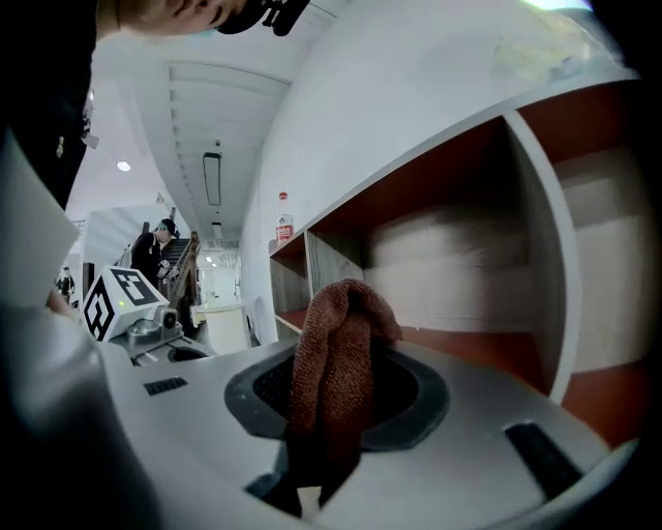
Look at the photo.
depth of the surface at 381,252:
319 millimeters.
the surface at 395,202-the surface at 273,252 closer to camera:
The surface at 395,202.
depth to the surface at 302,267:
621 millimeters.
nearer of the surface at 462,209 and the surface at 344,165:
The surface at 462,209.
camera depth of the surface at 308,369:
66 millimeters.
